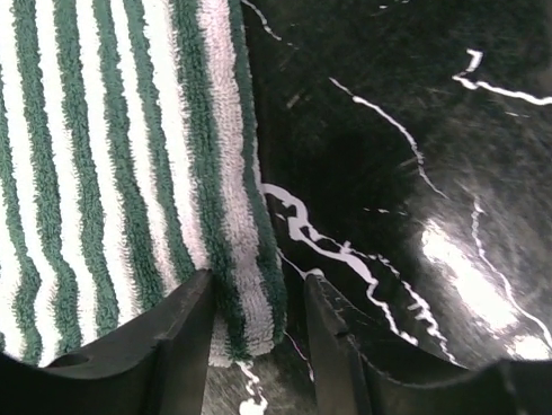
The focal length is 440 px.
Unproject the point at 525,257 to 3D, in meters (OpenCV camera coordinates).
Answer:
(0.079, 0.016, 0.139)

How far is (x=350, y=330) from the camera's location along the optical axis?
3.65 inches

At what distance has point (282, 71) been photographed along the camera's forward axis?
153mm

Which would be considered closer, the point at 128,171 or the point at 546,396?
the point at 546,396

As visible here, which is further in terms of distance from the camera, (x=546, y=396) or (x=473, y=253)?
(x=473, y=253)

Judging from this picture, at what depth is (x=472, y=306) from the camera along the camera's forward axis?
143mm

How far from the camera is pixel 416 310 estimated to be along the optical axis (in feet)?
0.480

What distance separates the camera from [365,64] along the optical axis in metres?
0.147

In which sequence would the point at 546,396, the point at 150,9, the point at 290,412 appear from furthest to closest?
the point at 290,412 > the point at 150,9 > the point at 546,396

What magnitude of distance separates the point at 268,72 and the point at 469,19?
0.213ft

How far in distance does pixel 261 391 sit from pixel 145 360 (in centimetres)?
9.7

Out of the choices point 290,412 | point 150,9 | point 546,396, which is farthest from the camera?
point 290,412

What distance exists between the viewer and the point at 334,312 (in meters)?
0.105

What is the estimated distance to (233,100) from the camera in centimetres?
13.6

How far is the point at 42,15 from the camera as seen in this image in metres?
0.150

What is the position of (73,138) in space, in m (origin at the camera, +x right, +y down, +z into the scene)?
(-0.068, -0.023, 0.148)

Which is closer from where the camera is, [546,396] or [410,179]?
[546,396]

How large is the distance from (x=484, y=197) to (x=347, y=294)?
0.054 meters

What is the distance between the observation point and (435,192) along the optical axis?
144 mm

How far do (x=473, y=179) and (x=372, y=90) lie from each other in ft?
0.142

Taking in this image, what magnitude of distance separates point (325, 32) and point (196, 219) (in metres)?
0.075

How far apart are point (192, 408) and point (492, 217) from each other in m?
0.107

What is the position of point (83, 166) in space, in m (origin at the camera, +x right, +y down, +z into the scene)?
(-0.065, -0.014, 0.147)
